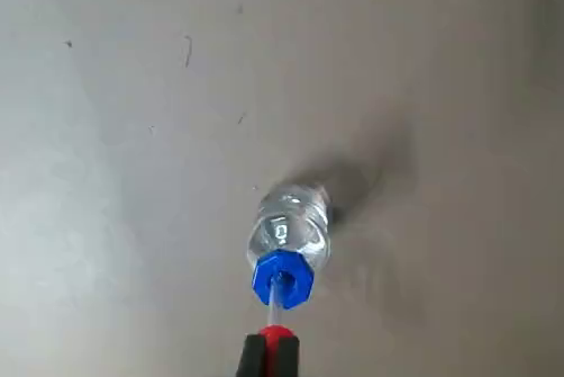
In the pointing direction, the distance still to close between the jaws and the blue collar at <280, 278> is 0.090 m.
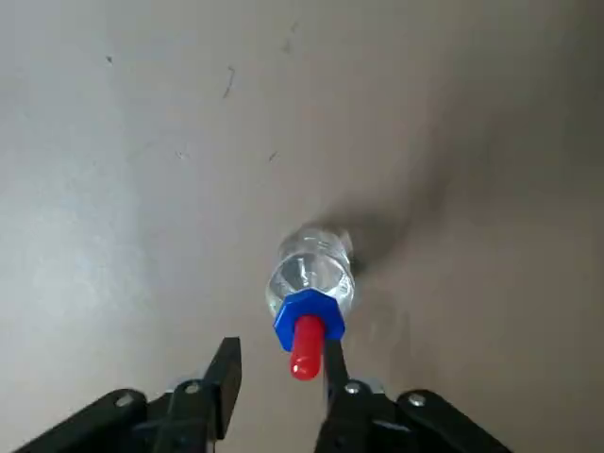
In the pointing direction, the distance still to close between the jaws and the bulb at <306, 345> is 0.009 m.
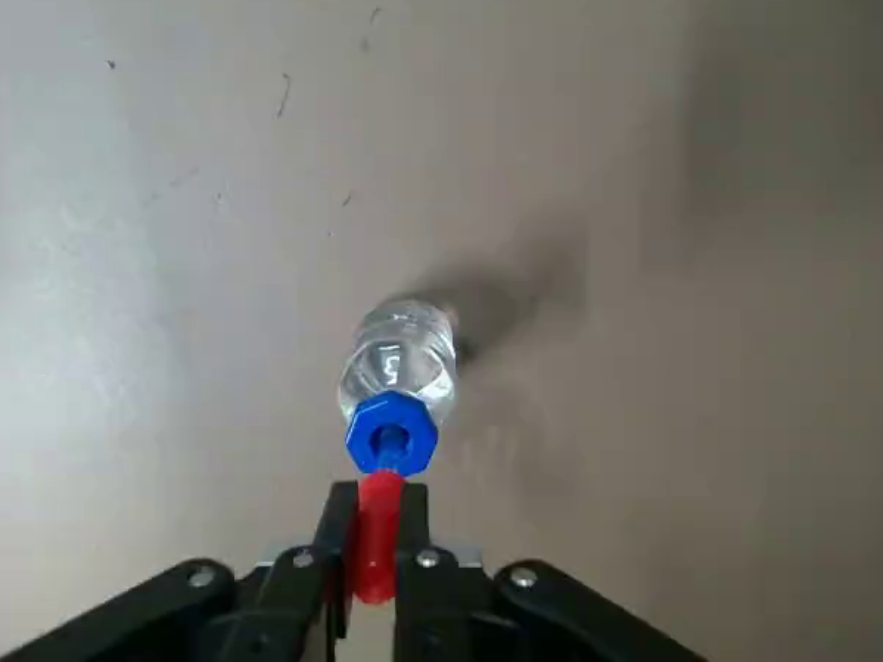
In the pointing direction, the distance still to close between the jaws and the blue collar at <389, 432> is 0.071 m.
